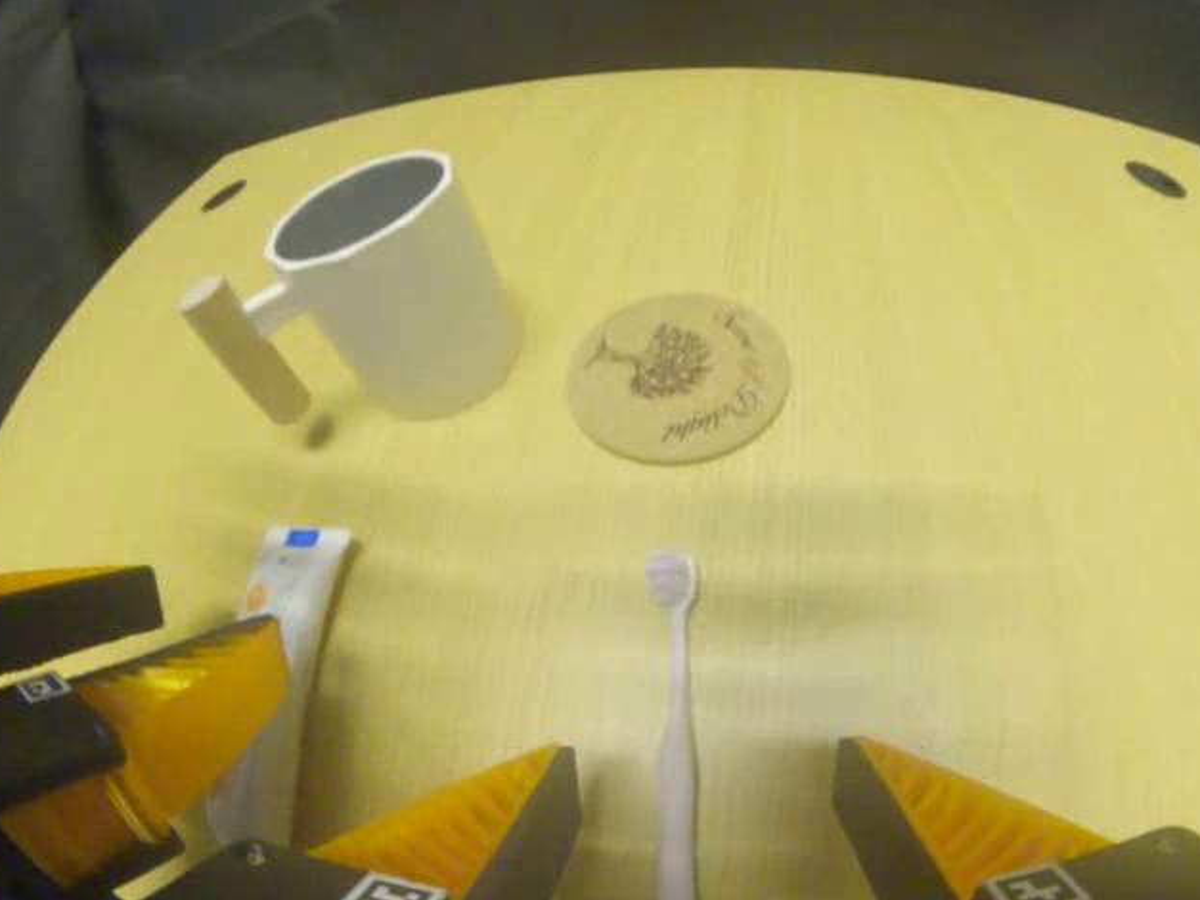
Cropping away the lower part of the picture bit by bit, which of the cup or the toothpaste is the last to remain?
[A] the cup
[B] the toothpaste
[A] the cup
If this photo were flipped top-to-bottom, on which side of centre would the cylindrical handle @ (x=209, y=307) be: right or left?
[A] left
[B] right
[A] left
